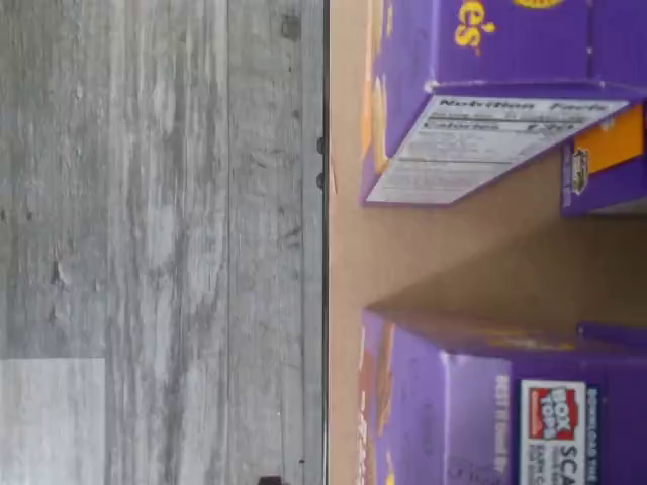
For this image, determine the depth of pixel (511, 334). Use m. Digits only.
0.165
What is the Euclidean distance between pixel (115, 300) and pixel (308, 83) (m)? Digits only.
0.184
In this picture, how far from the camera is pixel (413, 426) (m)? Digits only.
0.148
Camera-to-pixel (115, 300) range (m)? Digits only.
0.382
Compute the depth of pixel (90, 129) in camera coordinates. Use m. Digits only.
0.386
